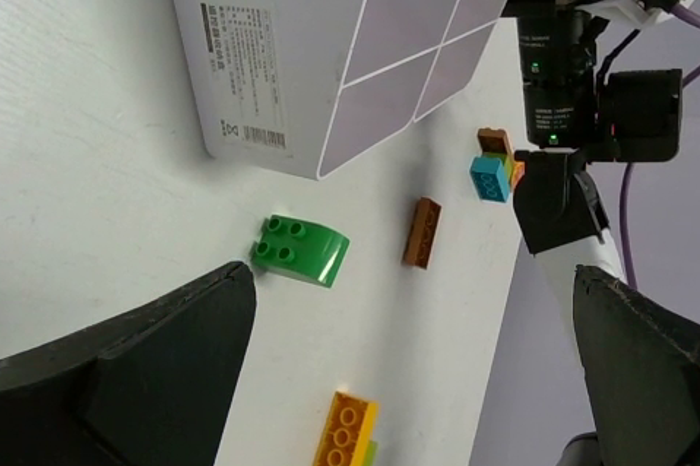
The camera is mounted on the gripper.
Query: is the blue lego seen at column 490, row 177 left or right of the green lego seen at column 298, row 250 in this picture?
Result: right
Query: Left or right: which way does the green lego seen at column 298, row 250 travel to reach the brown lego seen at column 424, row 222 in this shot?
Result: right
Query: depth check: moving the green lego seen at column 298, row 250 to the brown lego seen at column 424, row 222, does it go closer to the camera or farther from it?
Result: farther
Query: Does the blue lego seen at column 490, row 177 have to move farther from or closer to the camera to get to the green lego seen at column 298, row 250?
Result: closer
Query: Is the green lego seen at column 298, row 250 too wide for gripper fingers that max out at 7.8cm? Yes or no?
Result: no
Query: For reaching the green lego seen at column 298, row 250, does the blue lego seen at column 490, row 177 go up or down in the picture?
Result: down
